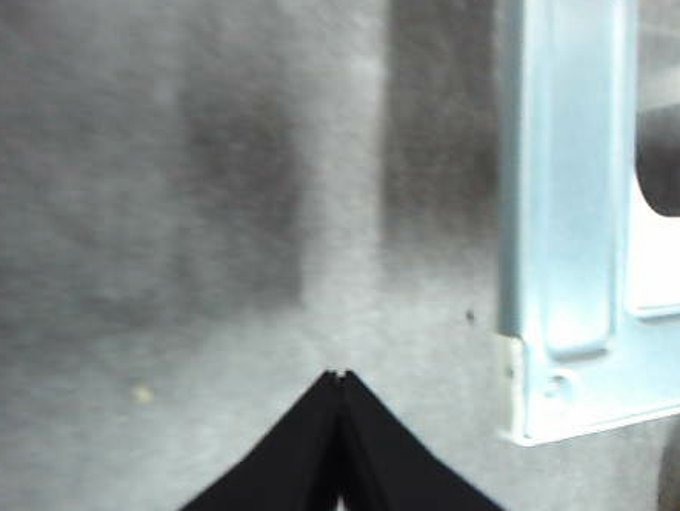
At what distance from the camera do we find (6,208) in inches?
4.89

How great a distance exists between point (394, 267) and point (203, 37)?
6.7cm

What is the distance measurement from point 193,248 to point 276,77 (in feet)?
0.132

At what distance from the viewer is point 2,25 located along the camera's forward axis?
0.397 feet

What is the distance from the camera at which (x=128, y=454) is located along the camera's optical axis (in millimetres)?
140

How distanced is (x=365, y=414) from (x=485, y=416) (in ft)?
0.289

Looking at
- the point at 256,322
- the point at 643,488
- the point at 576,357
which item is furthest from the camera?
the point at 643,488

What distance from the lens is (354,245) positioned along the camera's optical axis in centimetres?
16.1

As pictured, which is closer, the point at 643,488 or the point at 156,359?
the point at 156,359

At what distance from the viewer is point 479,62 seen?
17.4cm

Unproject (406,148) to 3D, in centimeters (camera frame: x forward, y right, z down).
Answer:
(16.6, 1.6, -2.5)

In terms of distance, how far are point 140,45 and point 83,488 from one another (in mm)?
86

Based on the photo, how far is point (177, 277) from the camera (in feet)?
0.463

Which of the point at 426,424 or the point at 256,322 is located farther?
the point at 426,424

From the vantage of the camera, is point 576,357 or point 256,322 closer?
point 576,357

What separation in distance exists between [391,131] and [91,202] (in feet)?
0.228

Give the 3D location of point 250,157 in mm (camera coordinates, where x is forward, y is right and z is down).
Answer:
(146, -19, -21)

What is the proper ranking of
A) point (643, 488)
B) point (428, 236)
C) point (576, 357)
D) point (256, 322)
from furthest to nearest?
point (643, 488) > point (428, 236) > point (256, 322) > point (576, 357)

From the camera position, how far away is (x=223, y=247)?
14.5 centimetres

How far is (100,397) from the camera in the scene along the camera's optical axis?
136mm

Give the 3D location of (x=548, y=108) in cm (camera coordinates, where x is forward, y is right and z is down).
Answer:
(12.1, 3.6, -2.6)

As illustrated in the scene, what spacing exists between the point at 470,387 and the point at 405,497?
102 millimetres

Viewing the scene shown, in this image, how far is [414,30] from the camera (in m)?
0.163
